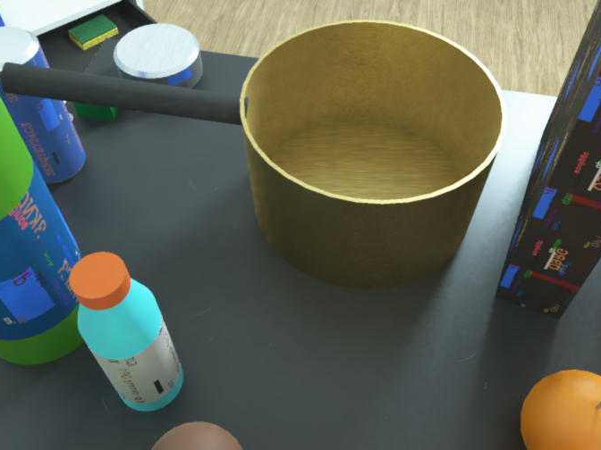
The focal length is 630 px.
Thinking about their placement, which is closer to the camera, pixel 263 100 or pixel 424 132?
pixel 263 100

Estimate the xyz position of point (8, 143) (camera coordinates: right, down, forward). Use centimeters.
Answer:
(-15.7, -4.4, 34.6)

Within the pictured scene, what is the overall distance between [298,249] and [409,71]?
0.196 m

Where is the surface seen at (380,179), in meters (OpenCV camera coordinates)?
(0.073, -0.042, 0.571)

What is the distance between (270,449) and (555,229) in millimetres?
244

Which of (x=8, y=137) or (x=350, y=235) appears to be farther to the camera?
(x=350, y=235)

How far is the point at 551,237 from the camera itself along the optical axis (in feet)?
1.385

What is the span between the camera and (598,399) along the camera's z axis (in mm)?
380

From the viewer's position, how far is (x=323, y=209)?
43.1 centimetres

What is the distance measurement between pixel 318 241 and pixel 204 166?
0.566 feet

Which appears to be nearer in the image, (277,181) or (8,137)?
(8,137)

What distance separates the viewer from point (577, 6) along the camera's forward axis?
7.462ft

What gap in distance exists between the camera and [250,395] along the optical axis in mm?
455

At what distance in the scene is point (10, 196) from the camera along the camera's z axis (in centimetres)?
35.6

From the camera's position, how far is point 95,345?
370 mm

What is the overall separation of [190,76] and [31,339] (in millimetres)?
308

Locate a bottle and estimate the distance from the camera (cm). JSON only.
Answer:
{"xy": [125, 332], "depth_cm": 36.5}

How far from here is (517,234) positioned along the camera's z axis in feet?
1.598

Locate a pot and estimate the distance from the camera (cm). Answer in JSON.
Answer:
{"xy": [341, 140], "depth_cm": 60.1}

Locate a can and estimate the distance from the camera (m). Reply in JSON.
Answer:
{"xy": [32, 113], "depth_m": 0.509}
